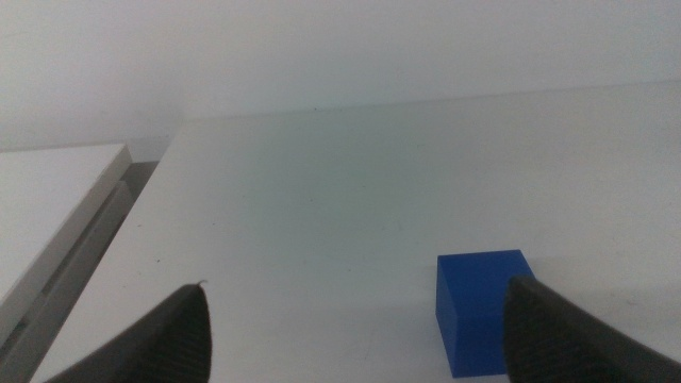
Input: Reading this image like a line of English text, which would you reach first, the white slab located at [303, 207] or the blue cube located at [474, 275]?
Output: the white slab
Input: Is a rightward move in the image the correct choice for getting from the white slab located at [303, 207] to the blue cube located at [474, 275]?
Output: yes
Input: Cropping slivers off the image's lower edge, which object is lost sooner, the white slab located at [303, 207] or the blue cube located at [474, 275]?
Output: the blue cube
